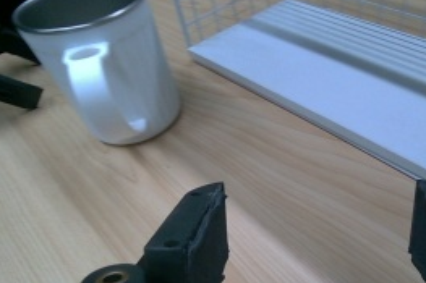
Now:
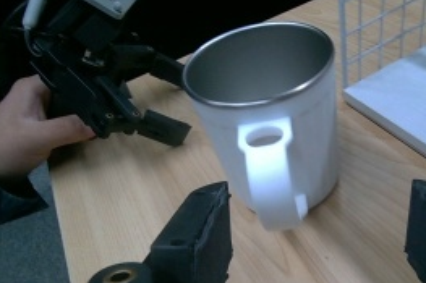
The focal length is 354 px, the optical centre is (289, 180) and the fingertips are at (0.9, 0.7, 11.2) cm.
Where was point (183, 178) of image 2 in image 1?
[45, 132]
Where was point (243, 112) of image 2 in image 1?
[67, 36]
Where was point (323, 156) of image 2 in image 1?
[153, 83]
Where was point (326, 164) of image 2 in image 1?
[158, 91]
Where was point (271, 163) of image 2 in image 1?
[89, 70]
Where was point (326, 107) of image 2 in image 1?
[144, 38]
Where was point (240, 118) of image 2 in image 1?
[65, 42]
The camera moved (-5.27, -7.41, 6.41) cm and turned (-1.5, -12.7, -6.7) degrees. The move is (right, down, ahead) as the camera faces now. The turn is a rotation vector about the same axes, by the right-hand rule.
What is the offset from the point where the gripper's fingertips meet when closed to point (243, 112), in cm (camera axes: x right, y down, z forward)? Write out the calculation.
Match in image 1: (67, 36)
Lens distortion: small
Without the rotation = (67, 36) rotated by (1.5, 12.7, 6.7) degrees = (179, 21)
Disparity in y = 21 - 112 = -91 px
Pixels from centre = 21 - 180 = -159 px
Depth = (focal length × move down - pixels from centre × move ahead) / disparity = (354 × (-7.41) - (-159) × 6.41) / (-91) = (-2623.14 - (-1019.19)) / (-91) = -1603.95 / (-91) = 17.6 cm
Right of the camera = (x - centre x) × depth / focal length = (243 - 289) × 17.6 / 354 = -2.3 cm
Down from the camera = (y - centre y) × depth / focal length = (112 - 180) × 17.6 / 354 = -3.4 cm
From the fingertips = (right, down, depth) - fingertips = (-2.3, -3.4, 17.6) - (0.9, 0.7, 11.2) = (-3.2, -4.1, 6.4) cm
Between the fingers? no
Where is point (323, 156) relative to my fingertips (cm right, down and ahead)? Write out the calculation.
Match in image 1: (153, 83)
Lens distortion: small
Without the rotation = (153, 83) rotated by (1.5, 12.7, 6.7) degrees = (248, 68)
Disparity in y = 68 - 156 = -88 px
Pixels from centre = 68 - 180 = -112 px
Depth = (focal length × move down - pixels from centre × move ahead) / disparity = (354 × (-7.41) - (-112) × 6.41) / (-88) = (-2623.14 - (-717.92)) / (-88) = -1905.22 / (-88) = 21.7 cm
Right of the camera = (x - centre x) × depth / focal length = (323 - 289) × 21.7 / 354 = 2.1 cm
Down from the camera = (y - centre y) × depth / focal length = (156 - 180) × 21.7 / 354 = -1.5 cm
From the fingertips = (right, down, depth) - fingertips = (2.1, -1.5, 21.7) - (0.9, 0.7, 11.2) = (1.2, -2.2, 10.5) cm
Between the fingers? no
